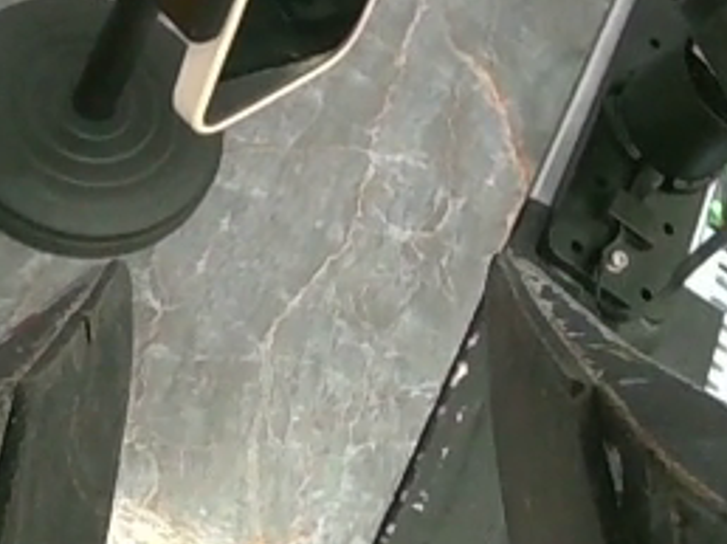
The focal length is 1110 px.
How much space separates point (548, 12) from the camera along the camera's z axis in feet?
1.86

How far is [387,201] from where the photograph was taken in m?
0.49

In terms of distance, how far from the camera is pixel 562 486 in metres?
0.10

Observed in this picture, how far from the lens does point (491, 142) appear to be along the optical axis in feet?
1.72

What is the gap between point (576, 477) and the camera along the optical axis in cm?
9.9

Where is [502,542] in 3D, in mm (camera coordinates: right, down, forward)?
(55, 106, 455)

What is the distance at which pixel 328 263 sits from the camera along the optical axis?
46.6cm

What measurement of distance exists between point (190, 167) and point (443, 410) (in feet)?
0.47

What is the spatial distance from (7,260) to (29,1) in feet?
0.36

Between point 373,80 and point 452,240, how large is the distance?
8.3 centimetres

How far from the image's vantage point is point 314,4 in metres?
0.32

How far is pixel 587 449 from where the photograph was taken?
0.312 ft

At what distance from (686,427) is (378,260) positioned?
1.265ft

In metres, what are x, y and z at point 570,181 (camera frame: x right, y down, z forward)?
(0.097, -0.043, 0.521)

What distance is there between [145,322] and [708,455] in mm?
356

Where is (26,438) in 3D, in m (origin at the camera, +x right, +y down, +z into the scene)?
(-0.029, 0.014, 0.095)

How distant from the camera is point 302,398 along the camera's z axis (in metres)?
0.44
